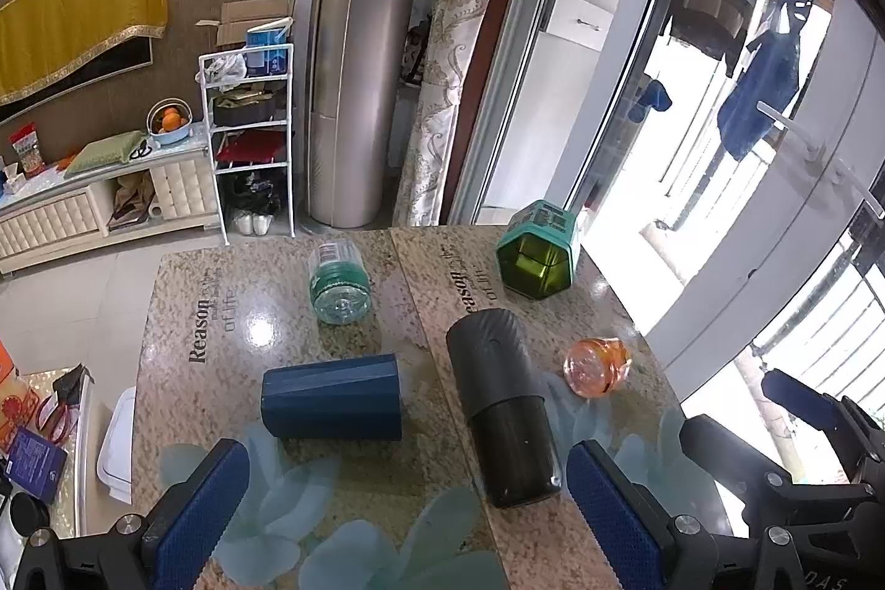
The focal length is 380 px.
### Suppose someone mistakenly exchanged the positions of the dark blue ribbed cup and the black bottle at 503,412. Would the dark blue ribbed cup end up on the right or left of the black bottle at 503,412 from this camera's view?
right

### If this image had been mistakenly mirrored left-to-right, on which side of the black bottle at 503,412 would the dark blue ribbed cup appear, right or left?
right

